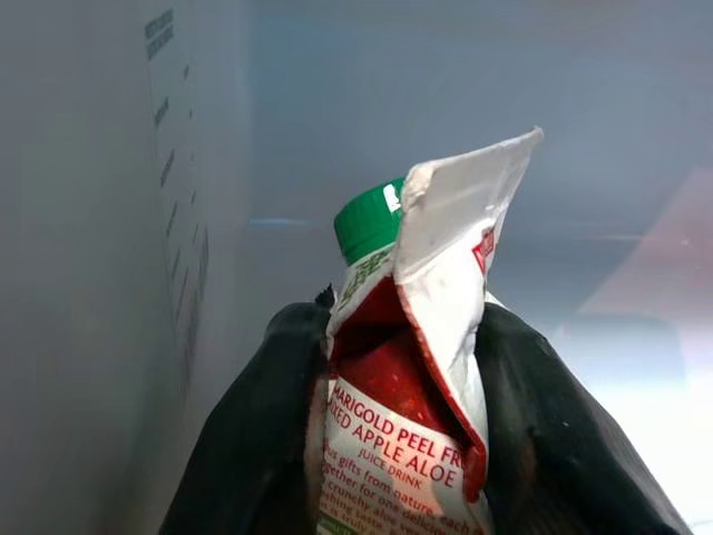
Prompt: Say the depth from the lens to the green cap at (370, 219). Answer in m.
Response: 0.082 m or so.

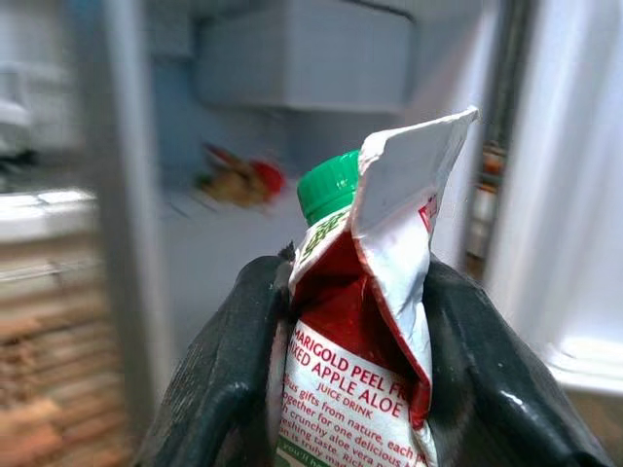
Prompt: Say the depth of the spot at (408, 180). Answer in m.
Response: 0.067 m or so.

